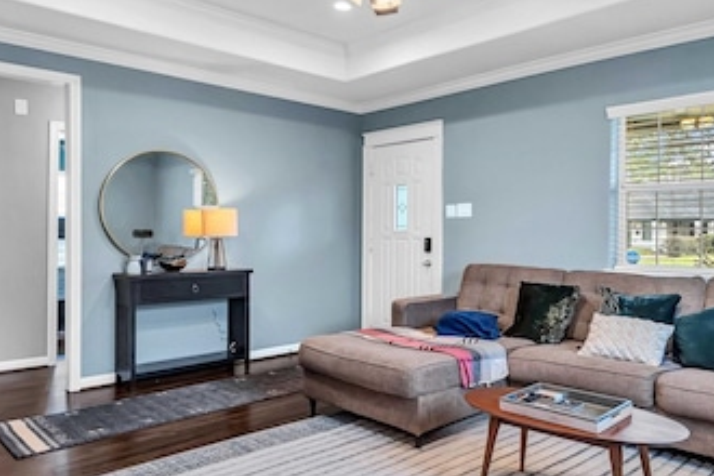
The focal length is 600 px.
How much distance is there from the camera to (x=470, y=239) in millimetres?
5119

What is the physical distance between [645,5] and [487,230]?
221cm

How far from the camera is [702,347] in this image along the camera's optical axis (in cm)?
290

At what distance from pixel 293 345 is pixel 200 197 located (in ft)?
5.30

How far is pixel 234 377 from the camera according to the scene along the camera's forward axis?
493cm

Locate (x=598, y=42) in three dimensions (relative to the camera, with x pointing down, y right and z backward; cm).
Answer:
(-139, 171, -398)

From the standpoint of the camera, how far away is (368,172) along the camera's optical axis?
618 cm

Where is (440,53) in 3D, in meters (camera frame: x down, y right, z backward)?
(-1.39, 0.65, -4.44)

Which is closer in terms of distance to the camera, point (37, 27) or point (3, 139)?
point (37, 27)

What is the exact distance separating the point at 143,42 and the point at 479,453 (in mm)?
3580

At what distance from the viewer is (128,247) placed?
500 cm

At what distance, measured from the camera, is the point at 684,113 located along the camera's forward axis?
144 inches

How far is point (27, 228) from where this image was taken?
18.6 ft

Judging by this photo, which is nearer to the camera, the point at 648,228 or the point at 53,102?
the point at 648,228

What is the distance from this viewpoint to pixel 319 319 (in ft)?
19.8

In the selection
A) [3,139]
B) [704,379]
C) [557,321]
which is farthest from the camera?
[3,139]

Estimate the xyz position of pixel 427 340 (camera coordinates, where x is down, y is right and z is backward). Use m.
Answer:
(0.62, 0.46, -3.65)

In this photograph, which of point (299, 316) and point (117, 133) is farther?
point (299, 316)

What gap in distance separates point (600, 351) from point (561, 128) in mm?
1907

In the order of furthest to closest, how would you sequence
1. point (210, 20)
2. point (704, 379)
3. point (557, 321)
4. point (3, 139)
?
1. point (3, 139)
2. point (210, 20)
3. point (557, 321)
4. point (704, 379)

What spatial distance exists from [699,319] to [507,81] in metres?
2.60

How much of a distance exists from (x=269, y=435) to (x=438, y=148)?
2995mm

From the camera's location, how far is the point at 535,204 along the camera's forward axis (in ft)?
15.0
